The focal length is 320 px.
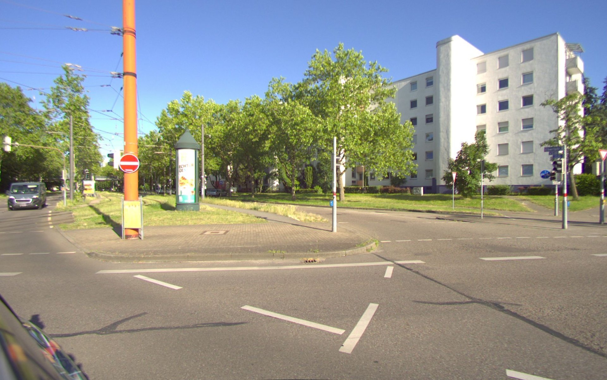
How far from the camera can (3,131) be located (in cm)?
5228

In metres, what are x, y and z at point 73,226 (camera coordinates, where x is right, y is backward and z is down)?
(-10.12, -14.18, 1.66)

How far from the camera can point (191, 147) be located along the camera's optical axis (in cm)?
2063

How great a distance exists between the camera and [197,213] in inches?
782

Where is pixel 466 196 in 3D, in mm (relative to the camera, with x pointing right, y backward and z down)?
(17393, -32801, 749)

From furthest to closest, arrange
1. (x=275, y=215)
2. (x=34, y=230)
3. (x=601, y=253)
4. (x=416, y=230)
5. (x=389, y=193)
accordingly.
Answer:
1. (x=389, y=193)
2. (x=275, y=215)
3. (x=34, y=230)
4. (x=416, y=230)
5. (x=601, y=253)

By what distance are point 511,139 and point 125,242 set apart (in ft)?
147

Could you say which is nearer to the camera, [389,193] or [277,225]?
[277,225]

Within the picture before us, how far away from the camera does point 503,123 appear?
40.7 meters

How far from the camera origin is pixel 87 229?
13.1 metres

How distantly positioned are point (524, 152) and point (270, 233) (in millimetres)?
40351

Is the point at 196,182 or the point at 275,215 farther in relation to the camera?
the point at 196,182

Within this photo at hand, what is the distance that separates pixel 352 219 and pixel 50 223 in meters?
15.8

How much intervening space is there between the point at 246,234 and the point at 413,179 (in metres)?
44.3

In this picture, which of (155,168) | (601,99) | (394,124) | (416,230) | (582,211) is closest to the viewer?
(416,230)

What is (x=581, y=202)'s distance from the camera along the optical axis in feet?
84.9

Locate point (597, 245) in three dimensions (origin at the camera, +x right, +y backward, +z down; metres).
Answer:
(8.28, -8.75, 1.51)

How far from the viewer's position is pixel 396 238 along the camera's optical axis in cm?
1005

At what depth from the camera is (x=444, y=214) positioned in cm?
2122

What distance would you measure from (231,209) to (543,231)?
19186 mm

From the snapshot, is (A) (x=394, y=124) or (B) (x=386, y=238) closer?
(B) (x=386, y=238)

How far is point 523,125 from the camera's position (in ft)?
128

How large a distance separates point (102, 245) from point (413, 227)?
1101cm
